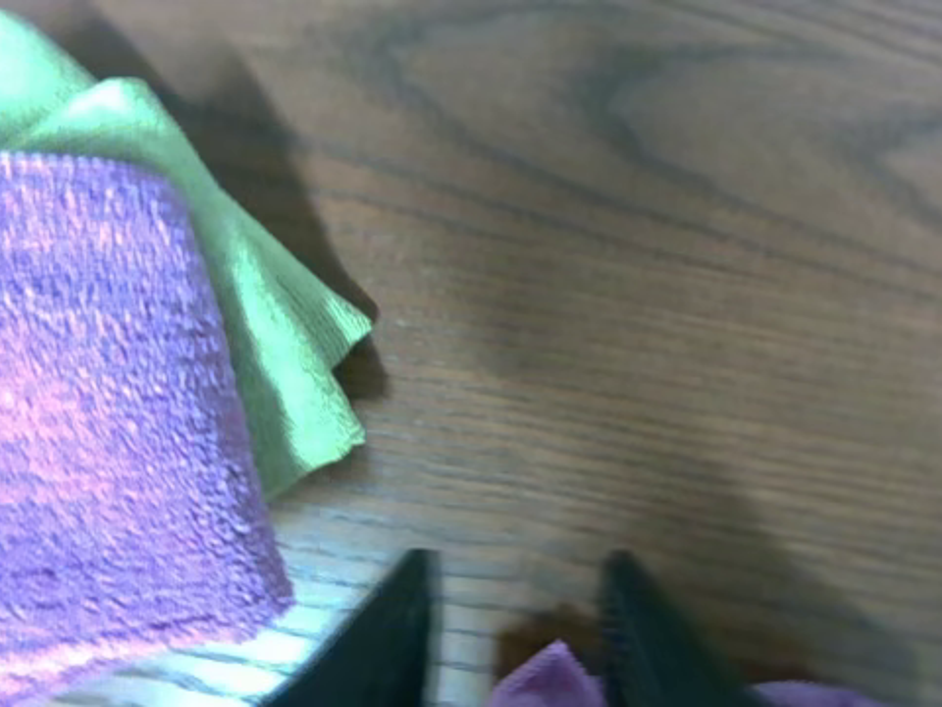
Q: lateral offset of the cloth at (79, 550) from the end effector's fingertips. Close to 9.9cm to the left.
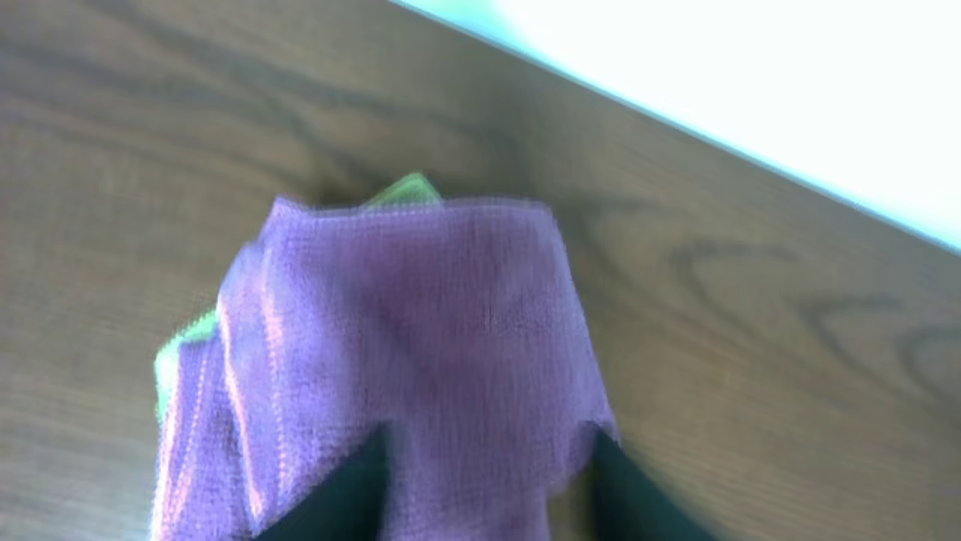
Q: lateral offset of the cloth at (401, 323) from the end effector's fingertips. Close to 3.1cm to the left.
